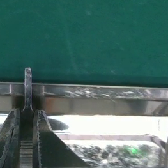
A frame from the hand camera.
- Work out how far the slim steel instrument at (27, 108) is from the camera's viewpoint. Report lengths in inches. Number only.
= 5.7
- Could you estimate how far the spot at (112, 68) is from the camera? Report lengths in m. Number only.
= 0.155
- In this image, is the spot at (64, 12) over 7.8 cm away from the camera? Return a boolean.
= True
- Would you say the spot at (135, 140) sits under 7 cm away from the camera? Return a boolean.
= False
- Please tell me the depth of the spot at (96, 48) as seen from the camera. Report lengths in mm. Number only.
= 149
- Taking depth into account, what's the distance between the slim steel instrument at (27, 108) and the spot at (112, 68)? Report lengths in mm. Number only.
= 56
